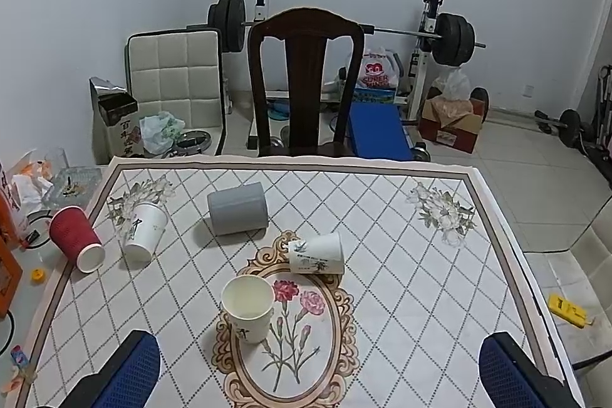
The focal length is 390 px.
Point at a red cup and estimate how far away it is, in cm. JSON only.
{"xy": [74, 229], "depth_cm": 57.7}
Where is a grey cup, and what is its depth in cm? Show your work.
Pixel: (237, 207)
Endpoints: (209, 214), (266, 205)
Span in the image = √((266 − 209)² + (214 − 205)²) = 58 px
Physical span ≈ 9.8 cm
Distance from the camera = focal length × physical span ÷ span in the image = 390 × 9.8 ÷ 58 = 65.9 cm
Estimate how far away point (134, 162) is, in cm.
83.8
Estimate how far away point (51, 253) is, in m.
0.621
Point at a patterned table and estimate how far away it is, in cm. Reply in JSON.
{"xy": [416, 363], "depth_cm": 52.7}
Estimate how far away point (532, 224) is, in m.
1.810
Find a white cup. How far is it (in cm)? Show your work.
Pixel: (317, 254)
Endpoints: (289, 260), (342, 253)
Span in the image = √((342 − 289)² + (260 − 253)²) = 53 px
Physical span ≈ 8.5 cm
Distance from the camera = focal length × physical span ÷ span in the image = 390 × 8.5 ÷ 53 = 62.5 cm
